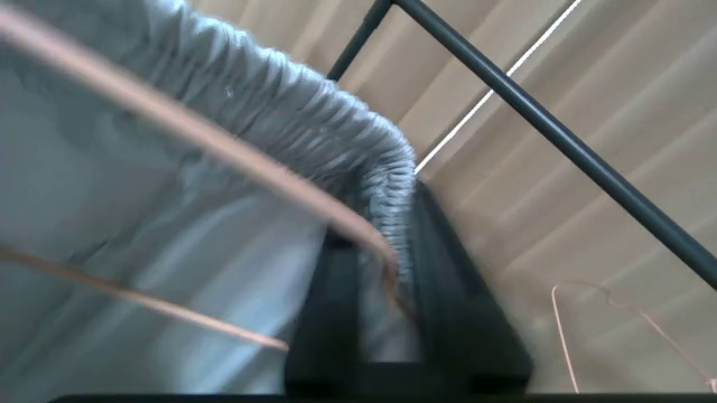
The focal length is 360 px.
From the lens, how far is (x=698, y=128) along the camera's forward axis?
1.551ft

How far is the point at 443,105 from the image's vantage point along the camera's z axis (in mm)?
622

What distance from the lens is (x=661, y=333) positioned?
1.919ft

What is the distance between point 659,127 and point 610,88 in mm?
83

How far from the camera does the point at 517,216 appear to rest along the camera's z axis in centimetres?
63.4

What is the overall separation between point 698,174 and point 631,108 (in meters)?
0.127

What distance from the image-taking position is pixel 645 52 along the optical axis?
1.544 ft

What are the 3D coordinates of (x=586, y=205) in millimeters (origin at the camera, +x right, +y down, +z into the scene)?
(371, 4, 582)

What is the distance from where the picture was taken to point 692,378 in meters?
0.581

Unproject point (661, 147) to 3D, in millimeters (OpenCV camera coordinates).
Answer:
(428, -78, 504)

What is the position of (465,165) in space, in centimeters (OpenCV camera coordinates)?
(19.2, -6.7, 64.4)

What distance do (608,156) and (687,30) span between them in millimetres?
177

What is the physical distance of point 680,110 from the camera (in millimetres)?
474

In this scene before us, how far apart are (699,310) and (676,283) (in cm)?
5.0

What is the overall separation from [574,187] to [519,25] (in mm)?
268

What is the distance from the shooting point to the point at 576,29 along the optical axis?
0.504 meters

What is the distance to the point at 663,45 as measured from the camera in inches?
18.05

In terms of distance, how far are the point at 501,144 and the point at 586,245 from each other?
0.722 ft
